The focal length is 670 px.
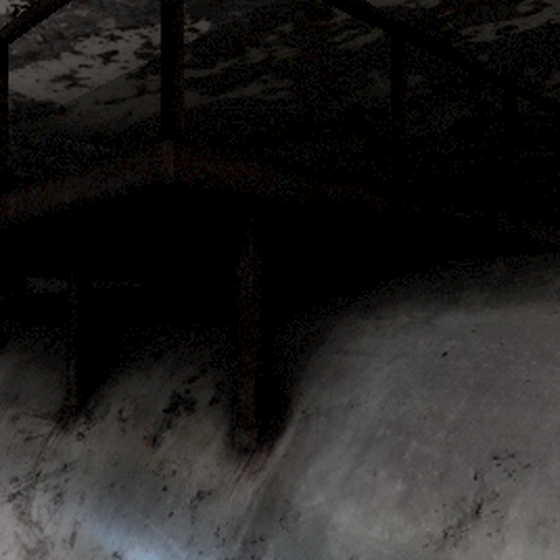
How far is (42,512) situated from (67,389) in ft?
1.89

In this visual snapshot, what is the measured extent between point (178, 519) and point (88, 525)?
47cm

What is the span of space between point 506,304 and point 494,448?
24.9 inches

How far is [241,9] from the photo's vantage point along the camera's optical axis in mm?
7440

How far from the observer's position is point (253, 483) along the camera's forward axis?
2.14 metres

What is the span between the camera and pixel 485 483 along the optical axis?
178 cm

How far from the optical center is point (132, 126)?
11393 mm

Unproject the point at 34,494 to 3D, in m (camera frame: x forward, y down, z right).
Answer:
(2.76, 0.94, -1.08)

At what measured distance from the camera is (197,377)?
268 centimetres

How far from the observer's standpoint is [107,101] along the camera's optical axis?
10035mm

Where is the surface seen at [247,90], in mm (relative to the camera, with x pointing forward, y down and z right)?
(10040, -2795, -576)

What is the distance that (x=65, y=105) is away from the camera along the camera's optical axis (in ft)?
33.1

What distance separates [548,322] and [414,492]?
2.18 feet

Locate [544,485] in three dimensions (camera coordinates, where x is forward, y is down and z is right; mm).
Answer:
(1712, 482, 588)

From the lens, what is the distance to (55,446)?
2851mm

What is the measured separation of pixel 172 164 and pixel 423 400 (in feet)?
3.29

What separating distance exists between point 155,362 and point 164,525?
2.79ft

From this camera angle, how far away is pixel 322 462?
2065mm
